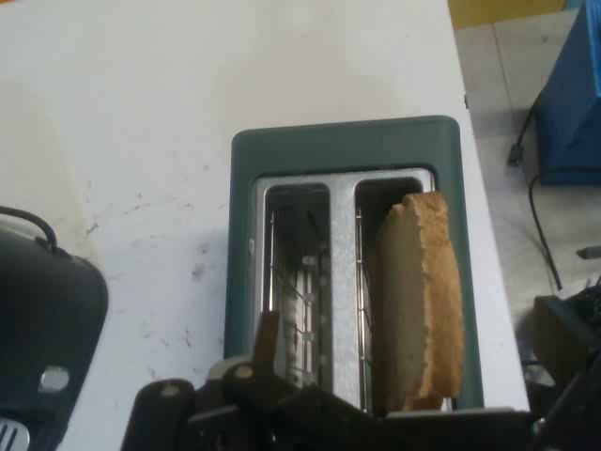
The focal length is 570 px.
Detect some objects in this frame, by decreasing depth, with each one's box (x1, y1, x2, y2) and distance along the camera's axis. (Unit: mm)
blue box: [535, 0, 601, 184], 842 mm
green toaster: [224, 117, 484, 412], 330 mm
bread slice: [378, 192, 464, 412], 235 mm

